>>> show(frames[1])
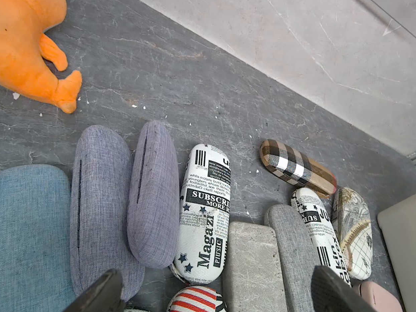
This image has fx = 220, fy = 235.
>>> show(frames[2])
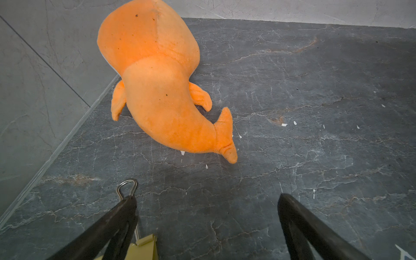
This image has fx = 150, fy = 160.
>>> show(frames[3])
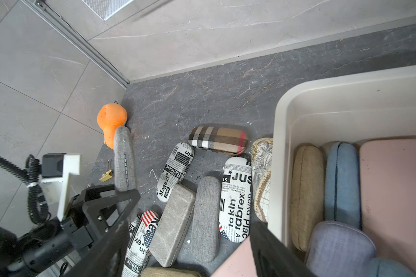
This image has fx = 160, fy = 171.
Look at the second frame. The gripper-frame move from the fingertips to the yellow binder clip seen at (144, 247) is 0.051 m left, 0.048 m down and 0.000 m forward.
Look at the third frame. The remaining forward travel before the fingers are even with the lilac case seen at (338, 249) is 0.056 m.
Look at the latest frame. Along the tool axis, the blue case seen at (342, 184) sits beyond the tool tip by 0.120 m.
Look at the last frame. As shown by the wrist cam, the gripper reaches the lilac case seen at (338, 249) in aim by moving down.
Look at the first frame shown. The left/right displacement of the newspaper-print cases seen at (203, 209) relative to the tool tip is 0.017 m left.
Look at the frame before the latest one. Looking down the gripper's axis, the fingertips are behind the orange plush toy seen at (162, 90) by 0.083 m.
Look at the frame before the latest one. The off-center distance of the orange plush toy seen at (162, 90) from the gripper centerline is 0.046 m left.
